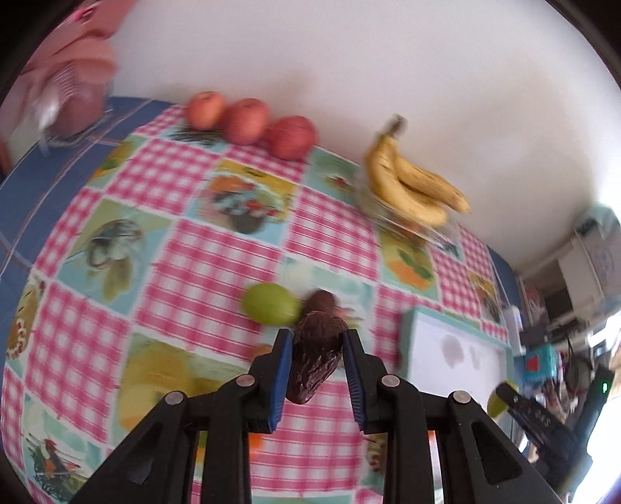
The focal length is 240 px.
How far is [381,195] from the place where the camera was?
0.963ft

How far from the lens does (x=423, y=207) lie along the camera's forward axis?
30.9 cm

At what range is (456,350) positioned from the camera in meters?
0.299

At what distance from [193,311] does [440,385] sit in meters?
0.308

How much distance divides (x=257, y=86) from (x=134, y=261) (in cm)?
33.8

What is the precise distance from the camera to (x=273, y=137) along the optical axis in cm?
30.4

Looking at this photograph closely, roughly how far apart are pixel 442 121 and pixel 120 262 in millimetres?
513

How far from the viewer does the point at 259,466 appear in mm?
154

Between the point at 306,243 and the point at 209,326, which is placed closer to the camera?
the point at 209,326

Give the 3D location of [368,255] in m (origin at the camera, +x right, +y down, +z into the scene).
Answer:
(0.070, -0.023, 0.304)

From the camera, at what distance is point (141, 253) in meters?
0.195

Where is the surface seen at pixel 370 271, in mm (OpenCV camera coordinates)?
(71, -2, 294)

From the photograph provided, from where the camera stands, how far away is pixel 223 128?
29.2cm

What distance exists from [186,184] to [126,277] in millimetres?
133

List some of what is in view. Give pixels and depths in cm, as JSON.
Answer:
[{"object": "checked tablecloth", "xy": [217, 264], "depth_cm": 22.6}, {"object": "green round fruit", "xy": [271, 309], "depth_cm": 19.7}]

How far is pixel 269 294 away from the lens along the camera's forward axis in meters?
0.200

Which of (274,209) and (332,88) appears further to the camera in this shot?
(332,88)

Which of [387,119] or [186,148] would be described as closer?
[186,148]
